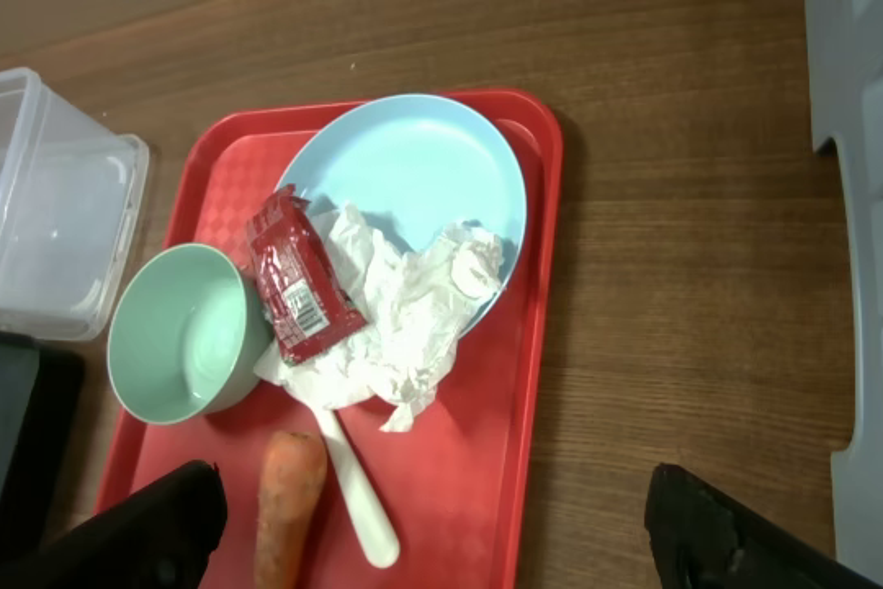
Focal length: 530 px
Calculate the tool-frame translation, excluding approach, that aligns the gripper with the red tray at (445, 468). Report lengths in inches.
0.3 inches right; 5.8 inches down
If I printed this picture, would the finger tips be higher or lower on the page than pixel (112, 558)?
higher
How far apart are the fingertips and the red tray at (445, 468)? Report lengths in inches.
about 8.6 inches
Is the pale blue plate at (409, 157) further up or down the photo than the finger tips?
up
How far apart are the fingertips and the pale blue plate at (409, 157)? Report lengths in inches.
about 11.7 inches
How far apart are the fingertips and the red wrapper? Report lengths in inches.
about 9.2 inches
